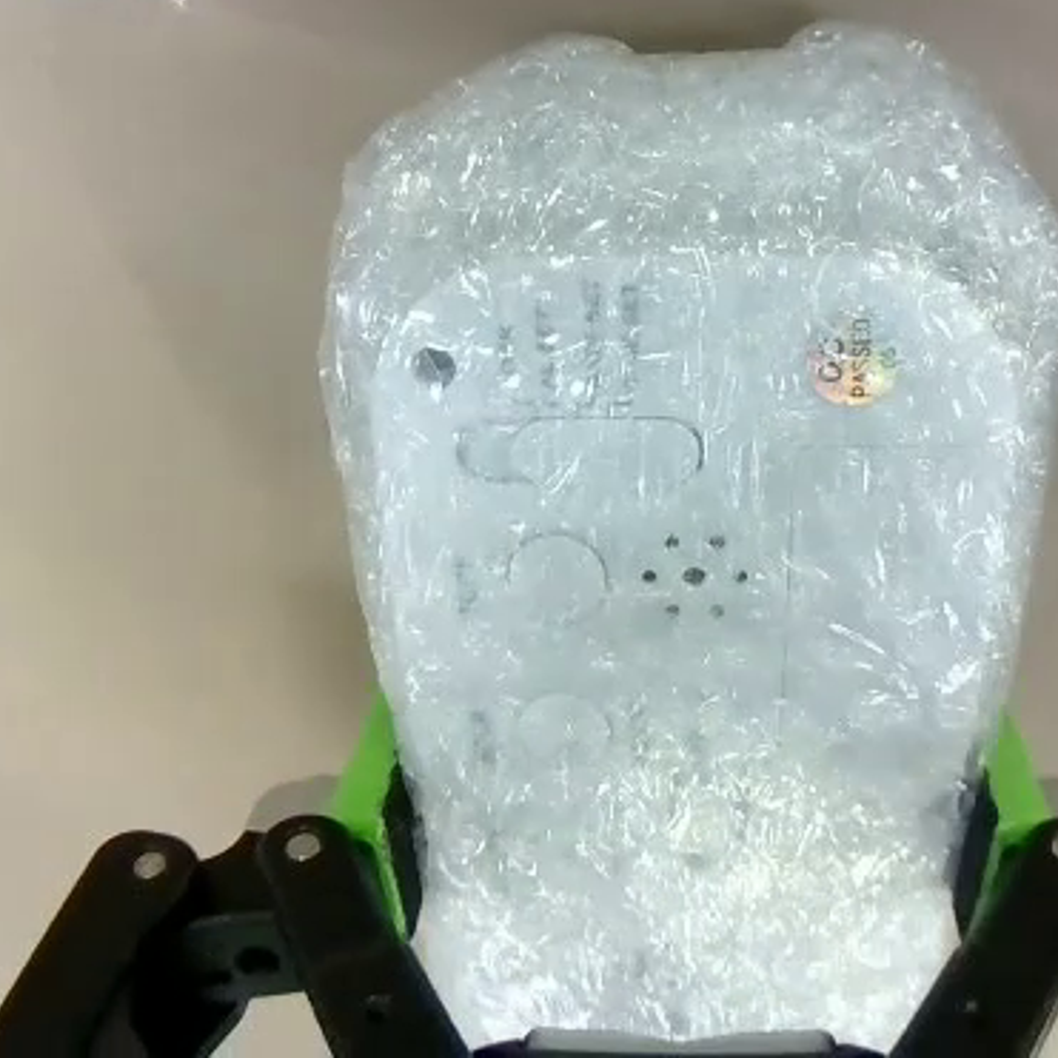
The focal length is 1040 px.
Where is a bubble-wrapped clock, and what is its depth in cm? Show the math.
Location: (691, 548)
Edges: (352, 534), (1033, 543)
Span in the image = sqrt((1033 - 352)**2 + (543 - 534)**2) = 681 px
True span ~ 7.1 cm
Distance from the camera = focal length * true span / span in the image = 1040 * 7.1 / 681 = 10.8 cm
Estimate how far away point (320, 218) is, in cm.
15.2
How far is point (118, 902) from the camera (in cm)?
8.7
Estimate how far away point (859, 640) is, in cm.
10.4
